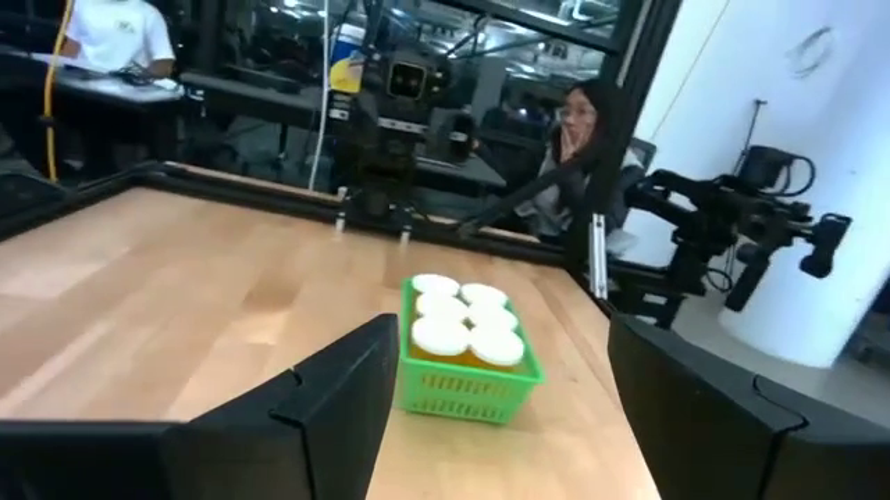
What's the minimum gripper opening that fits around the pill bottle @ (495, 345), in inches? Reply in plain English.
To fit around the pill bottle @ (495, 345), the fingers should spread 1.8 in.
How far off is the pill bottle @ (495, 345) from whoever took this picture, in inches? Reply in plain English.
In camera coordinates, the pill bottle @ (495, 345) has a depth of 14.2 in.
Not the length, the width: how wide is the white cap @ (440, 335), in inches? Reply in plain English.
Width-wise, the white cap @ (440, 335) comes in at 1.8 in.
Calculate the distance from the pill bottle @ (495, 345) to the white cap @ (440, 335). (Unit: inches) Reply in plain English.
Going straight from the pill bottle @ (495, 345) to the white cap @ (440, 335) covers 1.8 in.
